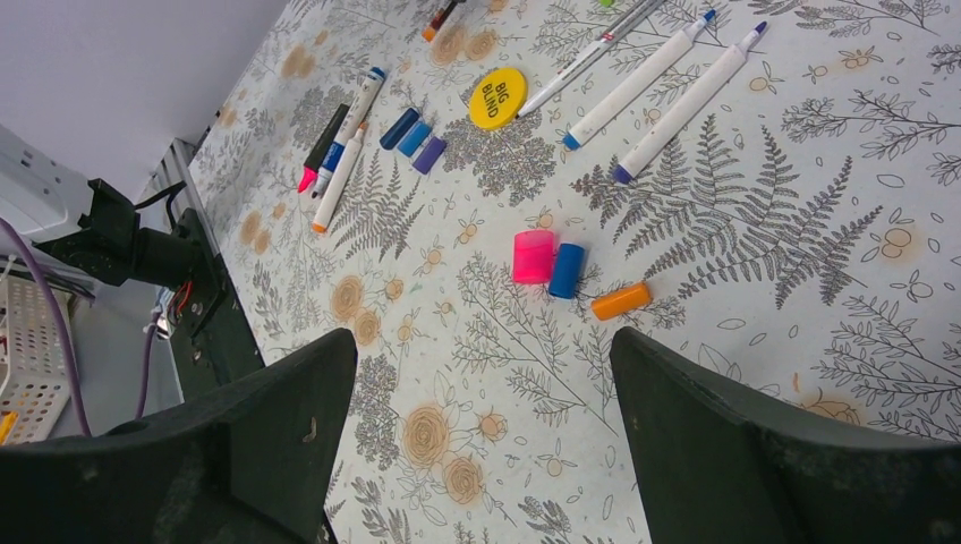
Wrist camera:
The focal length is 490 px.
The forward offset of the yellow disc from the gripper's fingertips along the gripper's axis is 258 millimetres.
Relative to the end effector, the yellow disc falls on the right.
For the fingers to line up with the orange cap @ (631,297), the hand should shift 79 millimetres right.
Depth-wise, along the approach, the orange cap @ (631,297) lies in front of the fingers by 78 millimetres.
